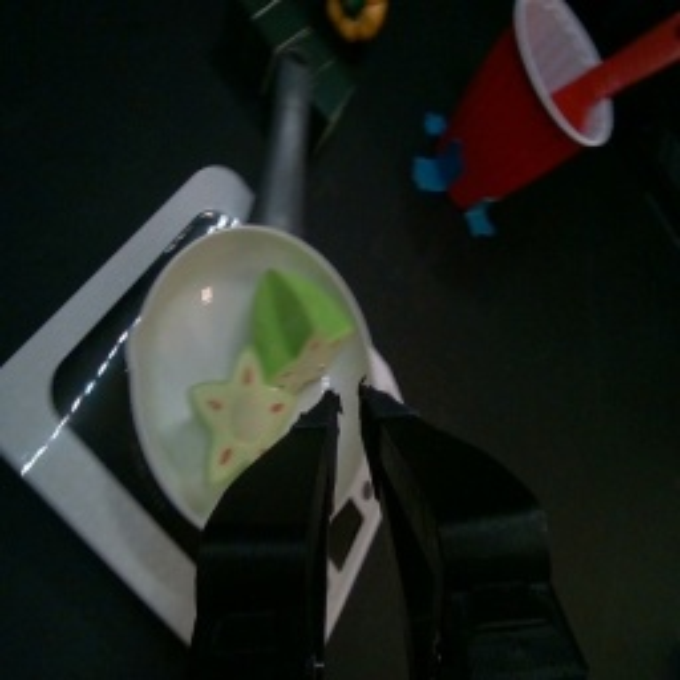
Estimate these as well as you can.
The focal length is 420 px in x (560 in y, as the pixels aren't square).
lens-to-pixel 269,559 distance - 70 millimeters.
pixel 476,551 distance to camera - 71 millimeters.
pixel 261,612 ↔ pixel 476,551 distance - 37 millimeters.
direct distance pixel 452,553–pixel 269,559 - 31 millimeters.
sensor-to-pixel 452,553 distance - 71 millimeters.
